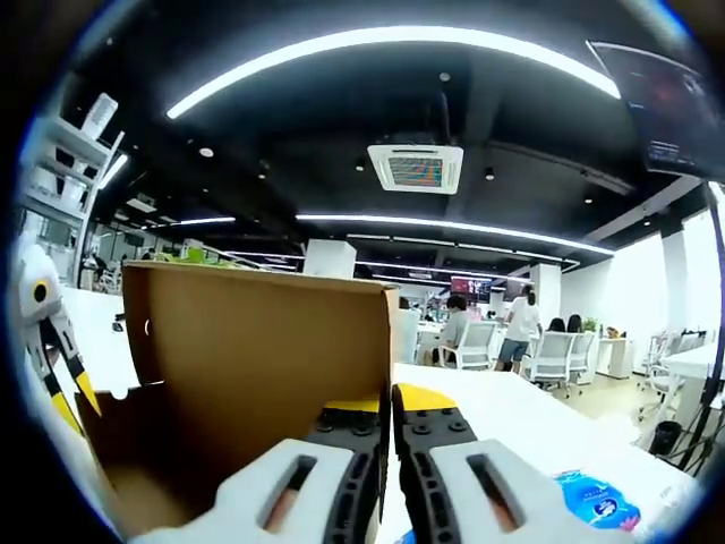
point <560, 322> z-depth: 7.8 ft.
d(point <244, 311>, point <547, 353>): 9.3 ft.
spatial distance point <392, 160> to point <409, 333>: 6.4 ft.
